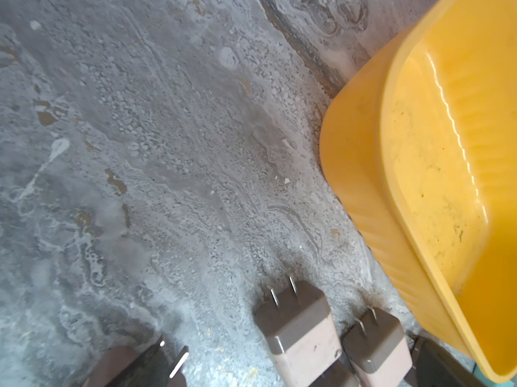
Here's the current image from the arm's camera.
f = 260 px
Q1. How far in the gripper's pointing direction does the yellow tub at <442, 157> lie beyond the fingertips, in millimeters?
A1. 158

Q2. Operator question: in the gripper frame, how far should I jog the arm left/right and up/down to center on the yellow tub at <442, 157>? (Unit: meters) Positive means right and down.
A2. +0.135, -0.023

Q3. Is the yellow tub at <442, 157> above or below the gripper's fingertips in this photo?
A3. above

